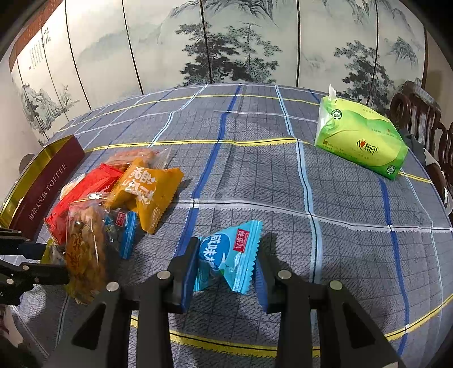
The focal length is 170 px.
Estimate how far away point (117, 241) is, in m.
0.127
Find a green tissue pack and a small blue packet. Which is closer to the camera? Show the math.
Green tissue pack: pixel (351, 130), depth ≈ 15.7 cm
Small blue packet: pixel (227, 253), depth ≈ 9.5 cm
Comparison: 9.5 < 15.7
Answer: small blue packet
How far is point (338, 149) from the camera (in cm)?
17.8
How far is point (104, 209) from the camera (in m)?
0.119
